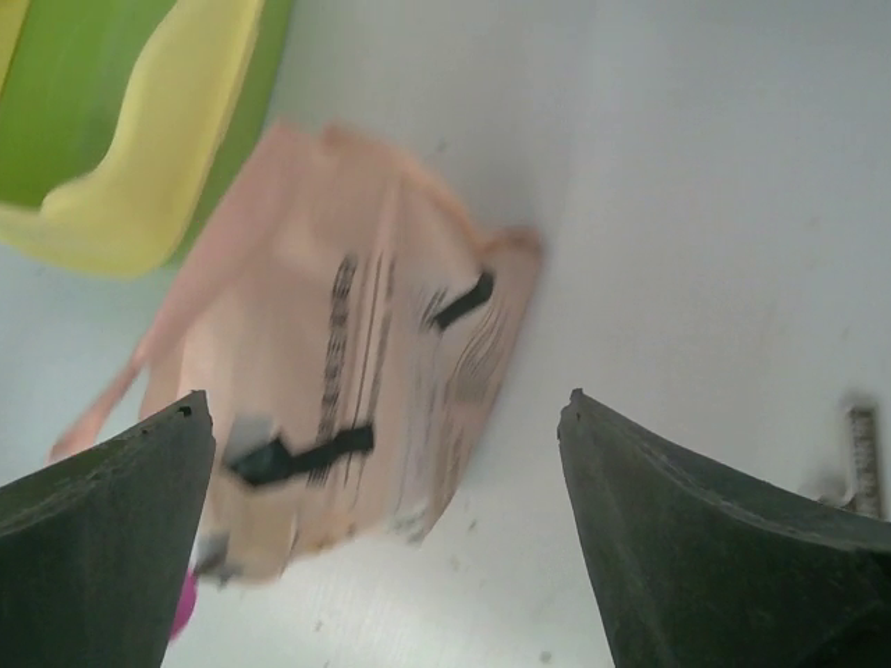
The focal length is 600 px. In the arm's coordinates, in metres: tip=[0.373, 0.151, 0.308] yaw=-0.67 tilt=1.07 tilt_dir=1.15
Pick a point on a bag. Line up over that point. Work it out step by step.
Bag: at (337, 320)
Where the gripper would land: (562, 408)
Offset right in the picture ~ -0.074 m
Offset up in the picture ~ 0.039 m
Picture right, in the arm's axes = (cos(yaw), sin(yaw)) = (cos(-0.67), sin(-0.67)) = (0.784, -0.621)
Picture up, in the arm's axes = (-sin(yaw), cos(yaw)) = (0.621, 0.784)
Move = offset right * picture right + offset up * picture up = -0.074 * (0.784, -0.621) + 0.039 * (0.621, 0.784) = (-0.034, 0.077) m
Target = tip + move = (0.373, 0.151) + (-0.034, 0.077) = (0.339, 0.228) m
Distance to move = sqrt((-0.034)**2 + 0.077**2) = 0.084 m
Lined up to begin with (within 0.02 m)? 0.084 >= 0.02, so no
